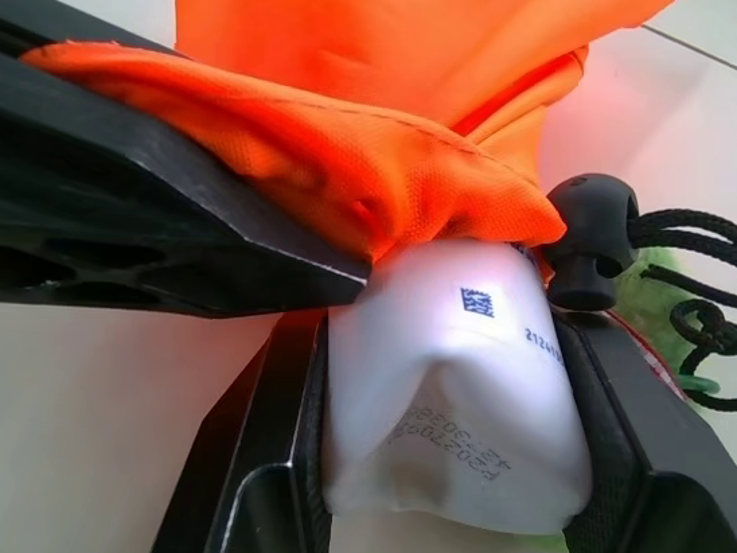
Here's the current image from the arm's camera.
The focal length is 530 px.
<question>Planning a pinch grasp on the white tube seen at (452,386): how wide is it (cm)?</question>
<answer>roughly 3.0 cm</answer>
